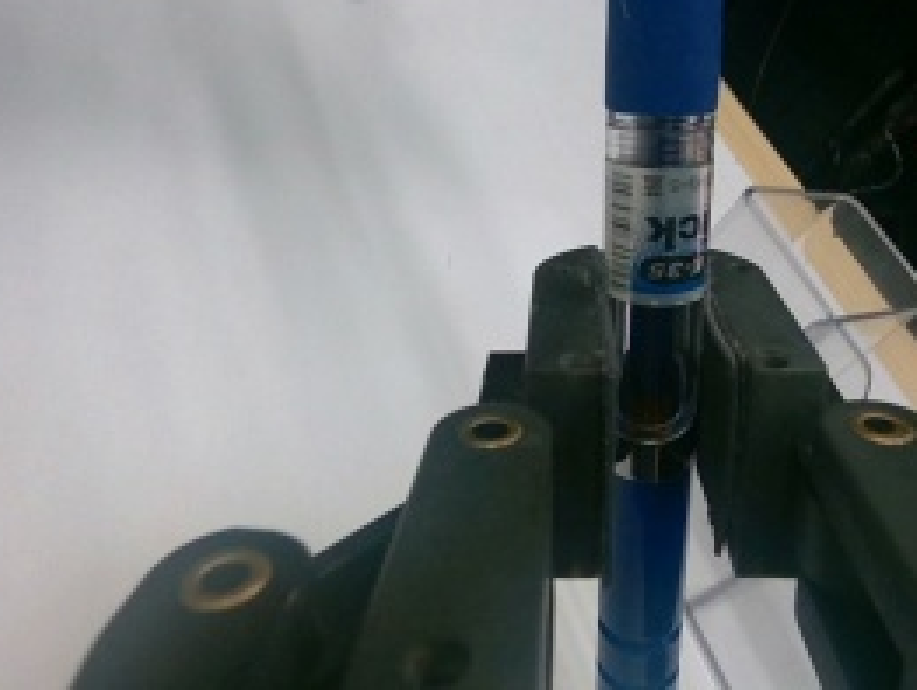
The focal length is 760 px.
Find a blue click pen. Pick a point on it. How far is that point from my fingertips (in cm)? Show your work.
Where the fingertips would meet: pixel (636, 313), depth ≈ 11.2 cm
Blue click pen: pixel (652, 492), depth ≈ 8.9 cm
Forward = object depth - fingertip depth = 8.9 - 11.2 = -2.3 cm
Right of the fingertips ≈ 0.0 cm
Down from the fingertips ≈ 2.0 cm
Total distance = √(forward² + right² + down²) = √((-2.3)² + 0.0² + 2.0²) = 3.0 cm
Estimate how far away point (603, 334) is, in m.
0.084
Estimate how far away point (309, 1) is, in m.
0.347
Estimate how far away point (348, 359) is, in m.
0.233
